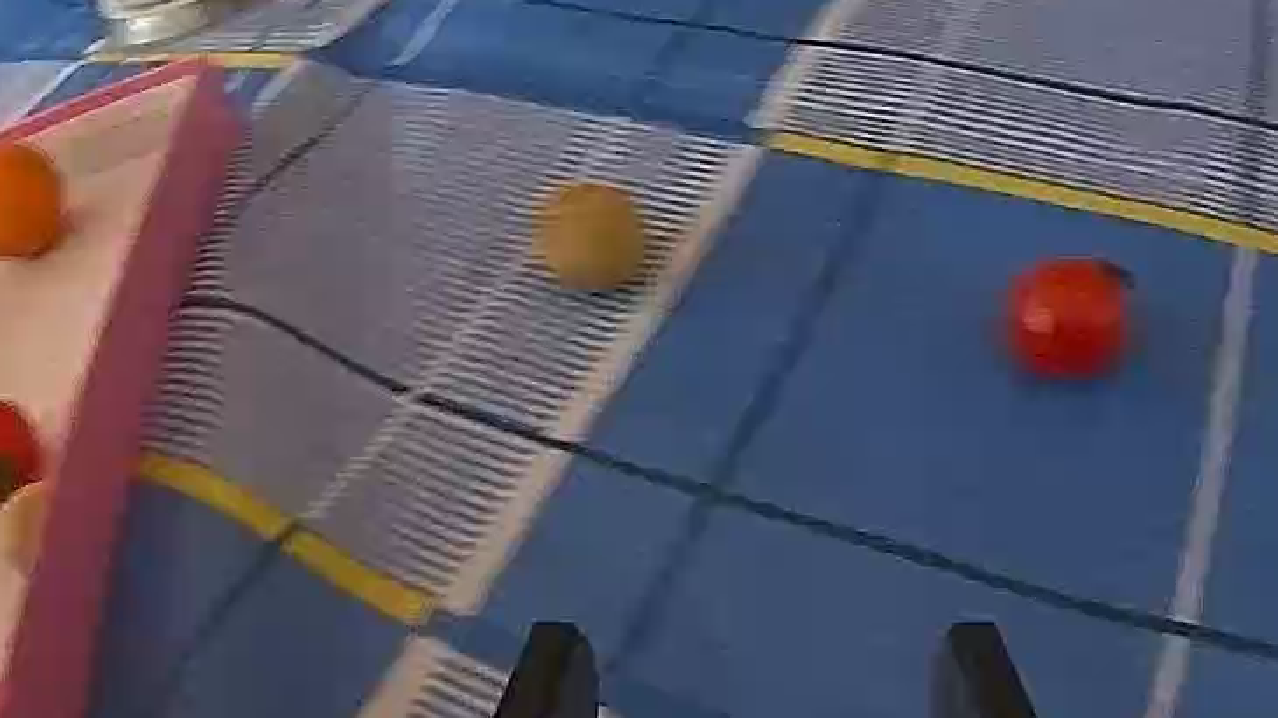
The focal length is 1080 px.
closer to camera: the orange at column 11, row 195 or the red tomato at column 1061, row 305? red tomato
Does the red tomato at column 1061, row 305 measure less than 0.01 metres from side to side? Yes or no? No
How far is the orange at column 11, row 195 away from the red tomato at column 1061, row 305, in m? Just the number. 0.314
